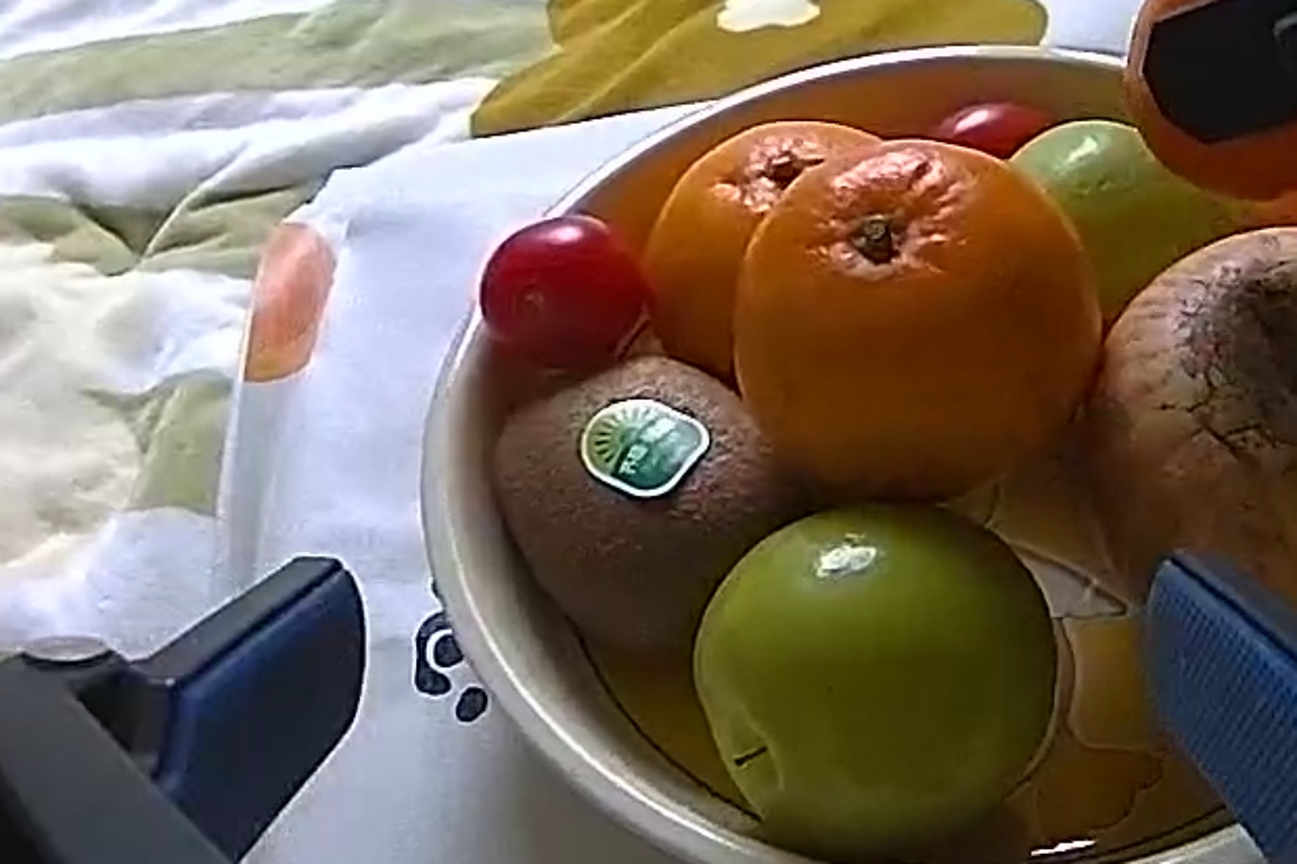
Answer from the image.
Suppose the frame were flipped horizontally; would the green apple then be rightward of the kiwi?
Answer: no
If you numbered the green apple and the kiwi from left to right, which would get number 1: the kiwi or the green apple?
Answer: the kiwi
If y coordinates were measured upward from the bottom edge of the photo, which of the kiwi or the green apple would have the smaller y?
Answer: the green apple
